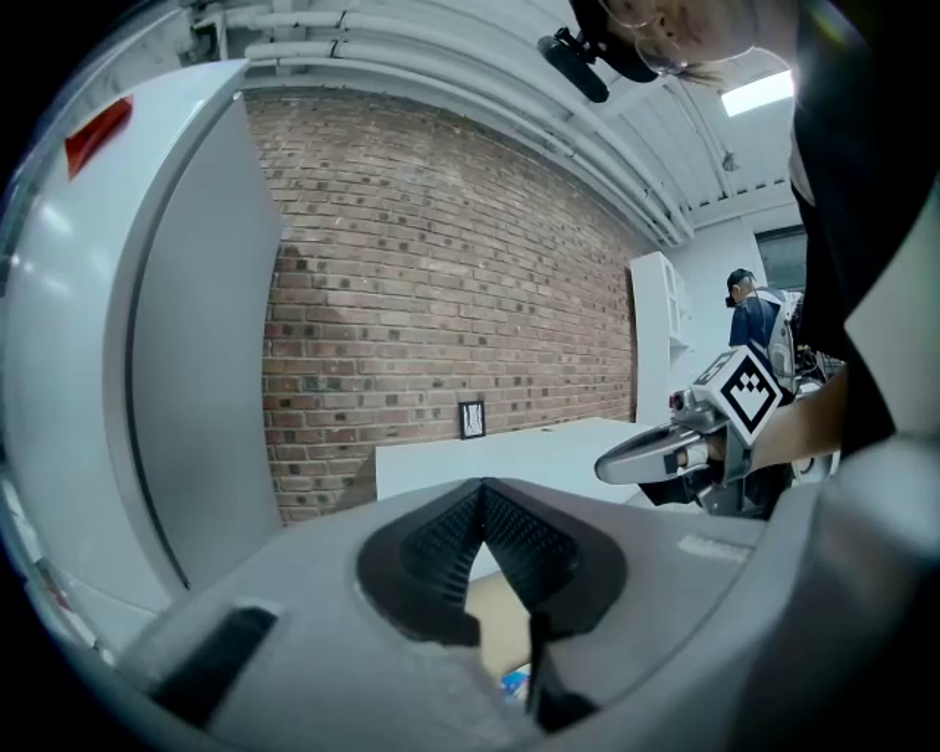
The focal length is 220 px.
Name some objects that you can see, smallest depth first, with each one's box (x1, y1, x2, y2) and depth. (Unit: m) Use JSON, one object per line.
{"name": "black picture frame", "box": [458, 401, 486, 441], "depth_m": 0.875}
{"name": "white shelf cabinet", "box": [630, 253, 692, 424], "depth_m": 1.291}

